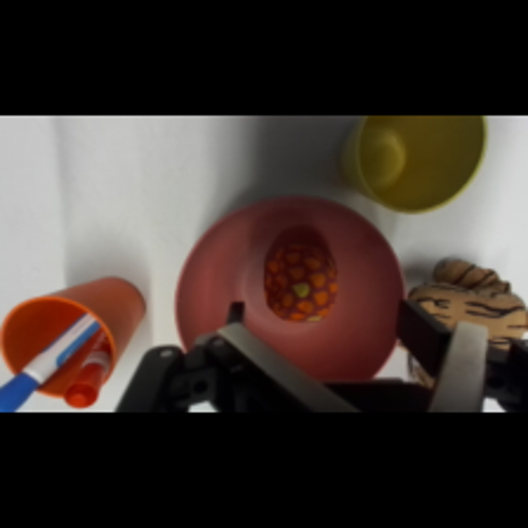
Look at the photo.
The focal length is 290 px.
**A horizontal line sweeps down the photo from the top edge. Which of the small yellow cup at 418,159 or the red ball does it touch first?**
The small yellow cup.

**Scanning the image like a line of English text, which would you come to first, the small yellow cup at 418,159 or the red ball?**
The red ball.

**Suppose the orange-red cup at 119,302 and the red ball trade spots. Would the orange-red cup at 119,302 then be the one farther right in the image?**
Yes.

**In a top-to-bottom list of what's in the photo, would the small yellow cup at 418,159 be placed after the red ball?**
No.

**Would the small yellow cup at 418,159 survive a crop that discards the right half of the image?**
No.

